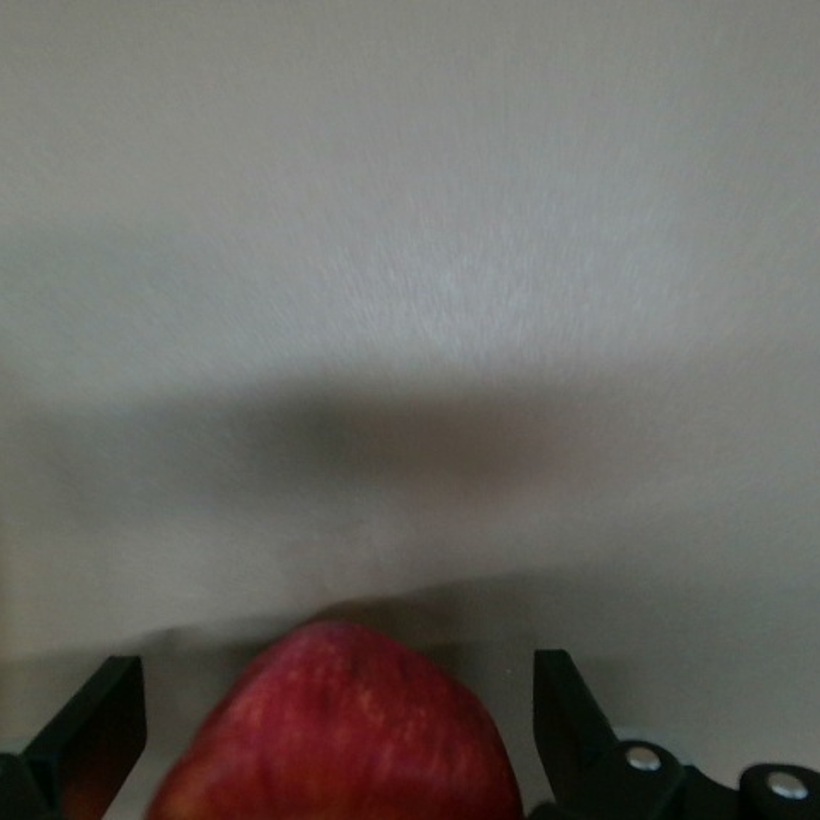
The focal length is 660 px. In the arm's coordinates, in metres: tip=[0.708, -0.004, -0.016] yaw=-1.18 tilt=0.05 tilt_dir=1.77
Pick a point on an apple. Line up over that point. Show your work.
Apple: at (342, 726)
Going straight down, the gripper lands at: (343, 667)
Error right in the picture ~ 0.004 m
Error up in the picture ~ 0.008 m, after correcting for the viewing angle (in raw pixels, the point is below the landing spot)
Picture right, in the arm's axes = (cos(yaw), sin(yaw)) = (cos(-1.18), sin(-1.18)) = (0.381, -0.925)
Picture up, in the arm's axes = (-sin(yaw), cos(yaw)) = (0.925, 0.381)
Move = error right * picture right + error up * picture up = 0.004 * (0.381, -0.925) + 0.008 * (0.925, 0.381) = (0.009, -0.001) m
Goal = tip + move = (0.708, -0.004) + (0.009, -0.001) = (0.717, -0.005) m
Distance to move = sqrt(0.009**2 + (-0.001)**2) = 0.009 m
Already lined up (within 0.02 m)? 0.009 < 0.02, so yes
